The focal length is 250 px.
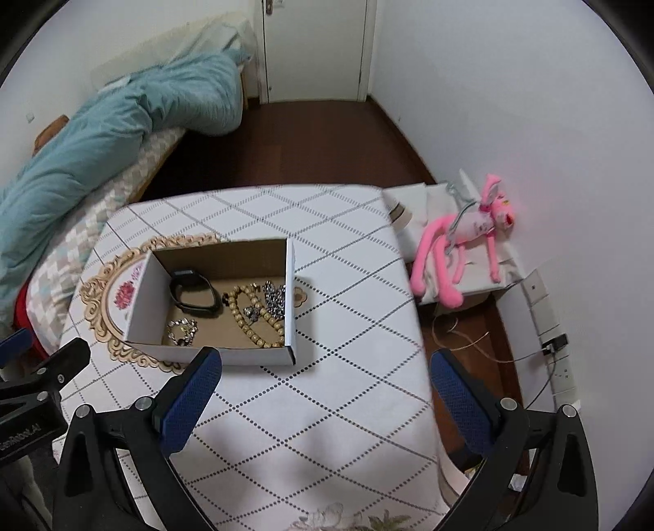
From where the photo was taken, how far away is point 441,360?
0.094 m

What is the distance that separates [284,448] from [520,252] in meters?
0.752

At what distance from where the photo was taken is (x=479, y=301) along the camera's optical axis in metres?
0.699

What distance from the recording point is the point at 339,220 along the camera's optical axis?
37.7 centimetres

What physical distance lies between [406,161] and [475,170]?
2.025 ft

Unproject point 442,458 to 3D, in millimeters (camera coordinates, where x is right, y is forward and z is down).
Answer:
(138, 218, 215)

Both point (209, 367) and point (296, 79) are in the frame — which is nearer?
point (209, 367)

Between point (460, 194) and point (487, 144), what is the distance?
21.0 cm

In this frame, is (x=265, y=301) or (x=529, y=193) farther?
(x=529, y=193)

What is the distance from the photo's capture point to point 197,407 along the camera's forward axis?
0.079m

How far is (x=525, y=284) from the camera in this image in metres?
0.563

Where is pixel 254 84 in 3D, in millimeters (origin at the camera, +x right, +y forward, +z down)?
(-596, 1592, -1620)

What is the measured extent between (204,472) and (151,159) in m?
0.767

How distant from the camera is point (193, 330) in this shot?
271 millimetres

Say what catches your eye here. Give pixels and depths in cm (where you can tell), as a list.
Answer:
- pink plush toy [462,241]: 67.0 cm
- tan bead bracelet [256,323]
- open cardboard box [289,294]: 22.6 cm
- silver chain bracelet [180,331]
- black wristband [194,292]: 29.8 cm

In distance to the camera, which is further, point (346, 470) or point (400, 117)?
point (400, 117)

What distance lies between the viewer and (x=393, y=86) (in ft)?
4.202

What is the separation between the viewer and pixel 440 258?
0.621 metres
